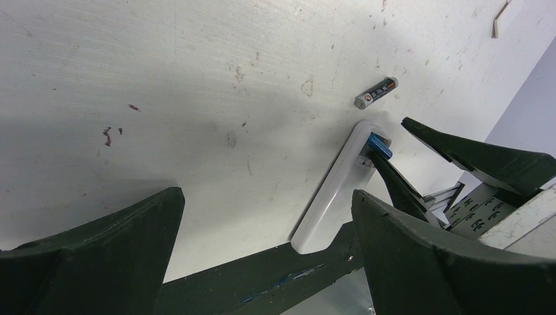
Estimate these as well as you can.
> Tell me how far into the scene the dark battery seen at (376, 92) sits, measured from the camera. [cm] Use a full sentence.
The camera is separated from the dark battery seen at (376, 92) by 21.9 cm.
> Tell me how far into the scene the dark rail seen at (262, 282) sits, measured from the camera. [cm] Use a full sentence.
In camera coordinates, the dark rail seen at (262, 282) has a depth of 28.1 cm.
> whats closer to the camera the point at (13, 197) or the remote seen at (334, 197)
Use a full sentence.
The nearer to the camera, of the point at (13, 197) and the remote seen at (334, 197), is the point at (13, 197).
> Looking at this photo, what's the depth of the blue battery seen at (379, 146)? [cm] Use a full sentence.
The z-distance from the camera to the blue battery seen at (379, 146) is 23.6 cm.
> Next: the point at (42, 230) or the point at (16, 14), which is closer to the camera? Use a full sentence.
Between the point at (16, 14) and the point at (42, 230), the nearer to the camera turns out to be the point at (16, 14).
